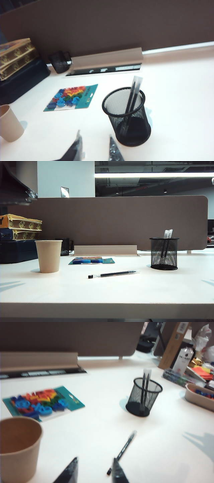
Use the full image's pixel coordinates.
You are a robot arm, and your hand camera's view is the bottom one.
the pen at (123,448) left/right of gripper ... Right
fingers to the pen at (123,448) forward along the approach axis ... 19.5 cm
